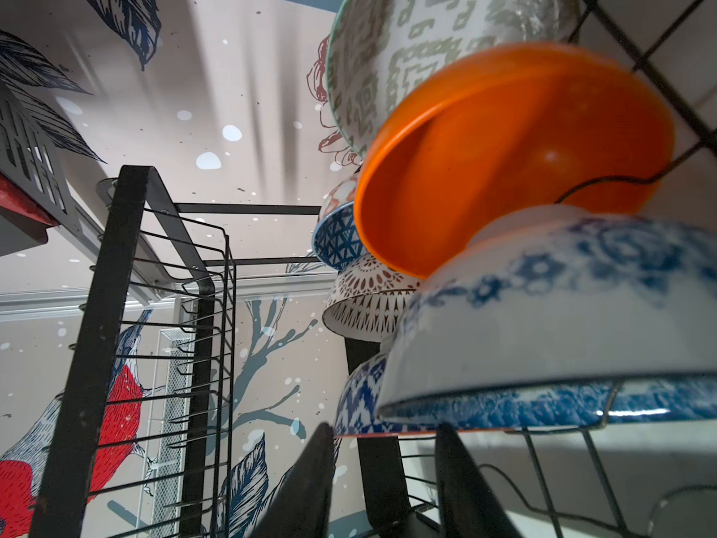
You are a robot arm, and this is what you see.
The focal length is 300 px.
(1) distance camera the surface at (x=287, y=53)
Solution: Around 31.9 cm.
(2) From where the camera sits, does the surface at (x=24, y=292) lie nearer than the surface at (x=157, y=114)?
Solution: Nope.
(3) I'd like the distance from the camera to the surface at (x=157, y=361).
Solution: Around 64.8 cm.
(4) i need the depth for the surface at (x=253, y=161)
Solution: Around 44.0 cm.
